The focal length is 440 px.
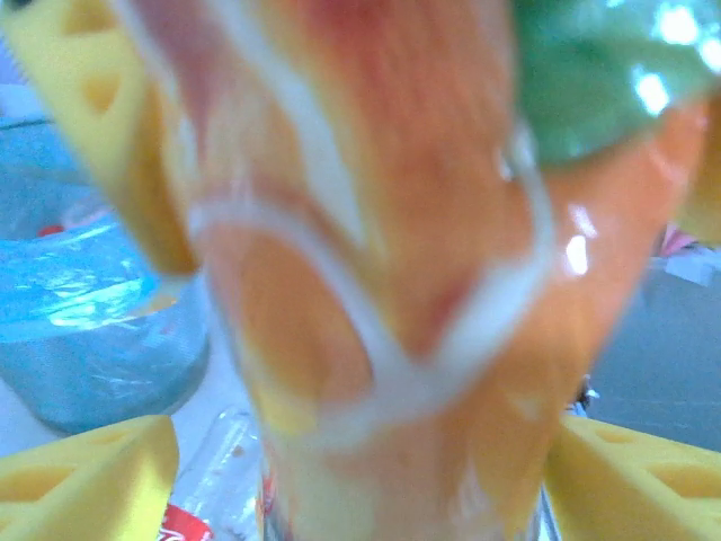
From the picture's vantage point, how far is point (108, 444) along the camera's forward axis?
0.249 ft

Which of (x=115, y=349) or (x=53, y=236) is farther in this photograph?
(x=115, y=349)

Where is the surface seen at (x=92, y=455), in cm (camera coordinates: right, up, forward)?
(-4.2, -3.0, 7.1)

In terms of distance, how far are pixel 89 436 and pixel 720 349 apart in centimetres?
81.2

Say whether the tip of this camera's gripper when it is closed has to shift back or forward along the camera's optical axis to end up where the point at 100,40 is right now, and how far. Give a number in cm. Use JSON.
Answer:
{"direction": "back", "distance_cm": 4.4}

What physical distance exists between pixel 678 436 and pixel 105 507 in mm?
650

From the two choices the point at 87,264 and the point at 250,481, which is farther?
the point at 250,481

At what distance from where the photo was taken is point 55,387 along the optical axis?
0.431m

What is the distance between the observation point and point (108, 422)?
48.4cm

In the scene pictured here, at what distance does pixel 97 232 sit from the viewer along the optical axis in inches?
12.91

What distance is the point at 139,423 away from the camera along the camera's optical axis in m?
0.084

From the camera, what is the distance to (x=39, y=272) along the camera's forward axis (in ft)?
1.040

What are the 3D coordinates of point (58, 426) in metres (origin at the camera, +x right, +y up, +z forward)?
(-0.325, -0.170, 0.481)

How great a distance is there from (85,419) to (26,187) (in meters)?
0.273

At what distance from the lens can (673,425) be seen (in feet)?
1.769

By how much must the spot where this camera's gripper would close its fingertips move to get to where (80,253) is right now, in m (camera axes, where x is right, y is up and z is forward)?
(-0.204, 0.049, 0.234)

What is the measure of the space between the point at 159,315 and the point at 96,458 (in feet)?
1.361

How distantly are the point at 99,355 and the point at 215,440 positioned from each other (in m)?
0.158

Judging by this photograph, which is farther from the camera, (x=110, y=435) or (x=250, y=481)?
(x=250, y=481)

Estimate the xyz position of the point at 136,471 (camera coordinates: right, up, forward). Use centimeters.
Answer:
(-3.8, -3.5, 7.8)

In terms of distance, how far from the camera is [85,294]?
1.116ft

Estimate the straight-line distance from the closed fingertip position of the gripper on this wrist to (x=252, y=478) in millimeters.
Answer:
433

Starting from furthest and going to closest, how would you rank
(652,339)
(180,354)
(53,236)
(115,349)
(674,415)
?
(652,339)
(674,415)
(180,354)
(115,349)
(53,236)

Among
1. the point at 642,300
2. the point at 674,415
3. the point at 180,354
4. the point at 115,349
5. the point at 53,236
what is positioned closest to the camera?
the point at 53,236

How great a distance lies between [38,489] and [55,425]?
510 mm

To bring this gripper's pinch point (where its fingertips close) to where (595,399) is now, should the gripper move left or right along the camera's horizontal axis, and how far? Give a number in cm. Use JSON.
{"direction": "right", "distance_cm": 31.0}

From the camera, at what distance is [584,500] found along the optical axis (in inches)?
3.04
